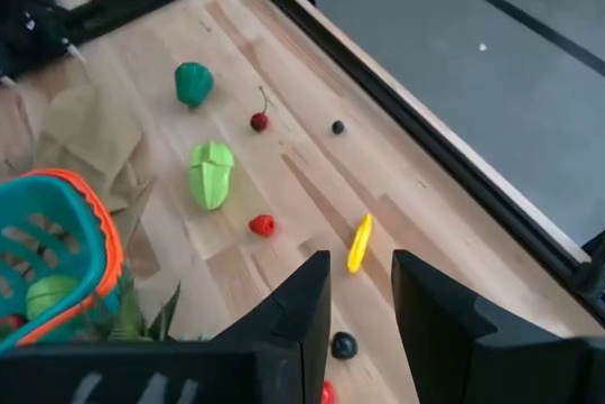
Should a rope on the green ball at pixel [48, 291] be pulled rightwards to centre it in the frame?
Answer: yes
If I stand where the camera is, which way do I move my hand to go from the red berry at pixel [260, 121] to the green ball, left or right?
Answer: left
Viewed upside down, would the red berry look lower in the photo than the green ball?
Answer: yes
